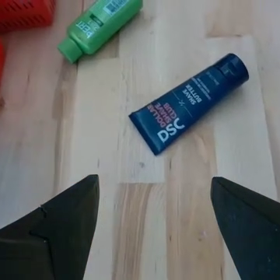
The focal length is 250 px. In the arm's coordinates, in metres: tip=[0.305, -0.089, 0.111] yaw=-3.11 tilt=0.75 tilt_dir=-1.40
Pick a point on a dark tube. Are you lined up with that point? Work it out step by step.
Dark tube: pixel (189, 113)
Going straight down, the gripper lands at: (161, 213)
Offset right in the picture ≈ 0.027 m
Offset up in the picture ≈ 0.080 m
Picture right, in the arm's axes = (cos(yaw), sin(yaw)) = (cos(-3.11), sin(-3.11)) = (-1.000, -0.032)
Picture up, in the arm's axes = (-sin(yaw), cos(yaw)) = (0.032, -1.000)
Move = offset right * picture right + offset up * picture up = 0.027 * (-1.000, -0.032) + 0.080 * (0.032, -1.000) = (-0.024, -0.081) m
Goal = tip + move = (0.305, -0.089) + (-0.024, -0.081) = (0.281, -0.170) m
Distance to move = sqrt((-0.024)^2 + (-0.081)^2) = 0.084 m
Lined up (within 0.02 m)? 0.084 >= 0.02, so no
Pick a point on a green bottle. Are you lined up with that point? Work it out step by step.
Green bottle: pixel (100, 27)
Going straight down, the gripper lands at: (161, 213)
Offset right in the picture ≈ -0.052 m
Offset up in the picture ≈ 0.173 m
Picture right, in the arm's axes = (cos(yaw), sin(yaw)) = (cos(-3.11), sin(-3.11)) = (-1.000, -0.032)
Picture up, in the arm's axes = (-sin(yaw), cos(yaw)) = (0.032, -1.000)
Move = offset right * picture right + offset up * picture up = -0.052 * (-1.000, -0.032) + 0.173 * (0.032, -1.000) = (0.058, -0.171) m
Goal = tip + move = (0.305, -0.089) + (0.058, -0.171) = (0.363, -0.260) m
Distance to move = sqrt(0.058^2 + (-0.171)^2) = 0.181 m
Lined up (within 0.02 m)? 0.181 >= 0.02, so no
